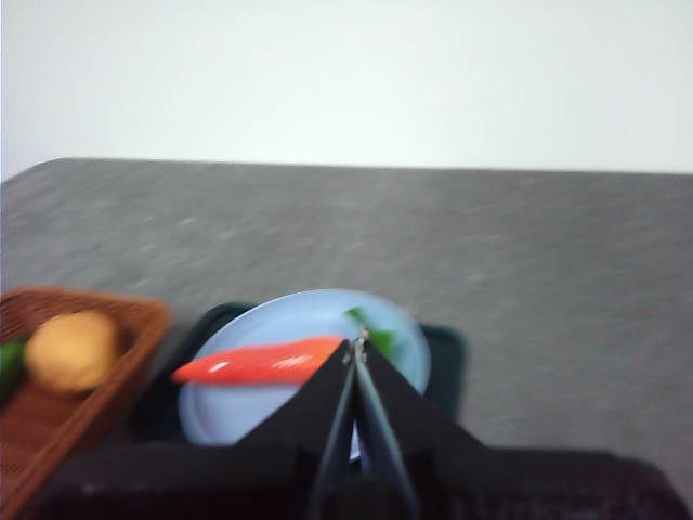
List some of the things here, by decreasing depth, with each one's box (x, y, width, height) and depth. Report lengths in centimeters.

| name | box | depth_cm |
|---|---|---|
| green toy vegetable | [0, 338, 25, 65] | 42.9 |
| black tray | [125, 302, 341, 141] | 41.3 |
| brown basket | [0, 286, 170, 234] | 40.2 |
| light blue plate | [179, 289, 252, 156] | 39.9 |
| orange toy carrot | [171, 336, 173, 49] | 39.7 |
| yellow round toy food | [25, 311, 95, 81] | 39.6 |

